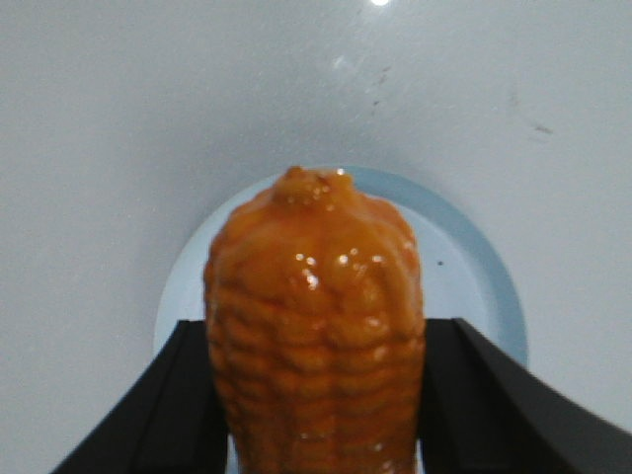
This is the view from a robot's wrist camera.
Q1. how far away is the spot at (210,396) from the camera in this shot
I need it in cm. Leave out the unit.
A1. 9.1

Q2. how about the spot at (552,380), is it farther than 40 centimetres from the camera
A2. Nope.

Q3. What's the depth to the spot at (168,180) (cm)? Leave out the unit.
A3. 26.6

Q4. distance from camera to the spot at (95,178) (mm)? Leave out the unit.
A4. 265

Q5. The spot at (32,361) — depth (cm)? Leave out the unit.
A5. 26.1

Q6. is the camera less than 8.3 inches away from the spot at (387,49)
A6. Nope.

